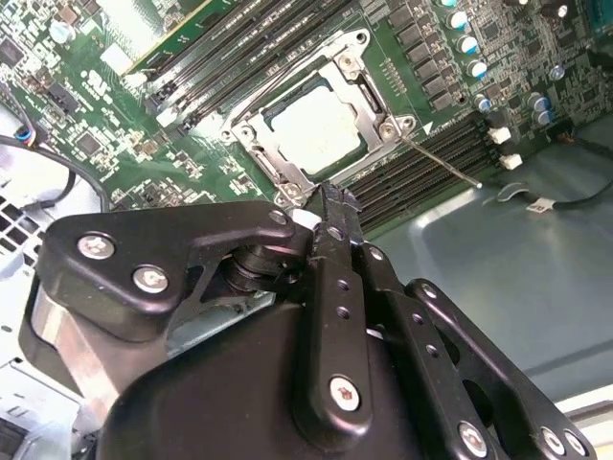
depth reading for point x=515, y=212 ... 22.0 cm
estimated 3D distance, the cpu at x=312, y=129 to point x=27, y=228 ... 21.1 cm
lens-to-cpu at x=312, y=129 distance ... 22.0 cm
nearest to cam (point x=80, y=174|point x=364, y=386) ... point x=364, y=386
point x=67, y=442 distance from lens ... 25.9 cm
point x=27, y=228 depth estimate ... 26.3 cm
